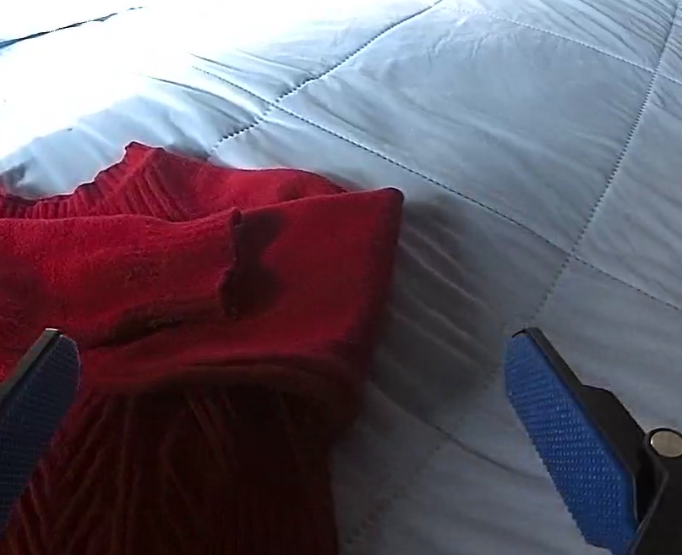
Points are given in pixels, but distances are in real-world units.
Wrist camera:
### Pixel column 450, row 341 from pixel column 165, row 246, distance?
16.3 centimeters.

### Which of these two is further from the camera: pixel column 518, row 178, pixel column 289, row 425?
Pixel column 518, row 178.

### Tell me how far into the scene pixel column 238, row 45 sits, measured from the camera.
45.7 centimeters.

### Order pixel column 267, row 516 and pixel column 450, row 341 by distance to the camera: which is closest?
Pixel column 267, row 516.

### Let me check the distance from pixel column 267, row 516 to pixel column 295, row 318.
9.4 centimeters.

